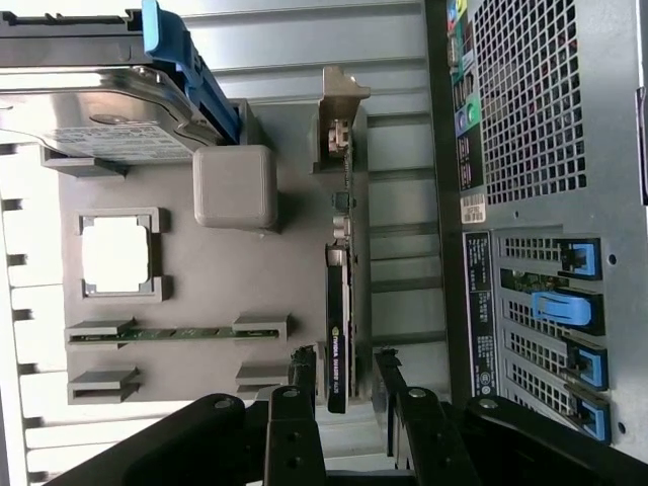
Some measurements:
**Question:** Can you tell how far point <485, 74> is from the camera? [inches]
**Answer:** 8.7 inches

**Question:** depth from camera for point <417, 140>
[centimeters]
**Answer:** 28.7 centimeters

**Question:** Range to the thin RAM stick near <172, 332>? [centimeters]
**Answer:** 26.9 centimeters

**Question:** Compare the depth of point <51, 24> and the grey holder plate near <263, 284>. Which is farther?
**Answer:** the grey holder plate near <263, 284>

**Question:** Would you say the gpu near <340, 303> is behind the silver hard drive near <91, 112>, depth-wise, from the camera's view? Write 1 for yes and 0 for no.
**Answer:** 1

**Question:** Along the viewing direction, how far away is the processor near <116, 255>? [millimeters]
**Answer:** 264 millimeters

